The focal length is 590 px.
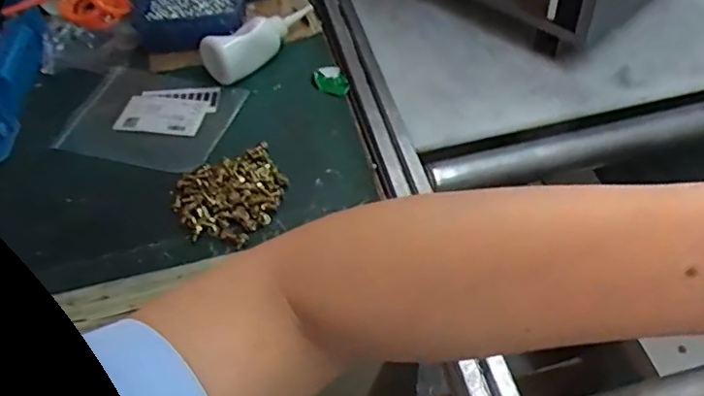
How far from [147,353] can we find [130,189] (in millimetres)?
466

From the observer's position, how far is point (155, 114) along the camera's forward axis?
754 mm

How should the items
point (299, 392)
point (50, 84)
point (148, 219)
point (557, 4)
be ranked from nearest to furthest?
point (299, 392), point (148, 219), point (557, 4), point (50, 84)

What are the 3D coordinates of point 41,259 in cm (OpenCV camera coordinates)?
(-32.2, 6.4, 61.2)

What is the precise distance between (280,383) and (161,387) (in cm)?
5.0

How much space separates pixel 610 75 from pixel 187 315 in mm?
649

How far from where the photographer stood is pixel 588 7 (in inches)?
26.84

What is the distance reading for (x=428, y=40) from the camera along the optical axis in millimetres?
828

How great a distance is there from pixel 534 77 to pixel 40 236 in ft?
1.976

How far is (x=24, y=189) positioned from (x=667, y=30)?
32.33 inches

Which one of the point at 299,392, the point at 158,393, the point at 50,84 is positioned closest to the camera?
the point at 158,393

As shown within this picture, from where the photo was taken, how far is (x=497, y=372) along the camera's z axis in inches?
19.68

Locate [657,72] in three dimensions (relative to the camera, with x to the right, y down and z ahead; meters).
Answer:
(0.384, -0.157, 0.740)

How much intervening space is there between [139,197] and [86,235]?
6.7 centimetres

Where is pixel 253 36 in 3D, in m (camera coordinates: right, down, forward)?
(-0.128, -0.209, 0.765)

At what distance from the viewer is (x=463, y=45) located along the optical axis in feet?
2.611

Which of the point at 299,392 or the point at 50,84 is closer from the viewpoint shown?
the point at 299,392

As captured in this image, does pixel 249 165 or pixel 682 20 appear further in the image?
pixel 682 20

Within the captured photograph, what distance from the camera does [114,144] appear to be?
72.5 centimetres

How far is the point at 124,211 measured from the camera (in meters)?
0.649

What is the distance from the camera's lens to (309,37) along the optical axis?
0.828 m

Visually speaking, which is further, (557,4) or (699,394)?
(557,4)

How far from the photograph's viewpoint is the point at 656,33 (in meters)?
0.775
